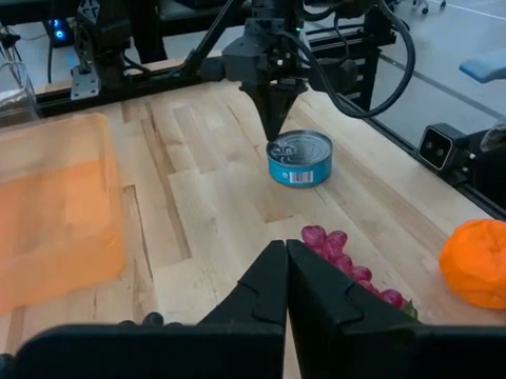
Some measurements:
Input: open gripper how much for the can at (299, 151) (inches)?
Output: 3.1 in
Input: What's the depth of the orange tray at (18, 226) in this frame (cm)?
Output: 41.1 cm
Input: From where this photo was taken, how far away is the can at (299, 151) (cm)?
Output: 43.9 cm
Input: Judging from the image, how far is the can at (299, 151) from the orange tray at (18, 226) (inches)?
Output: 14.1 in
